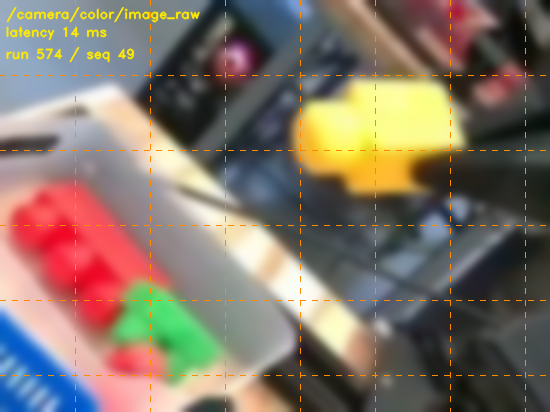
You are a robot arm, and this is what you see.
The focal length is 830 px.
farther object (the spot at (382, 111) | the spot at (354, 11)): spot at (354, 11)
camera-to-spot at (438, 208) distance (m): 2.98
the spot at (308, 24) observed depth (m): 1.87
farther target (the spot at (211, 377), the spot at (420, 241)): spot at (420, 241)
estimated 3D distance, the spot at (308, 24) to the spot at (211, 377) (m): 1.47
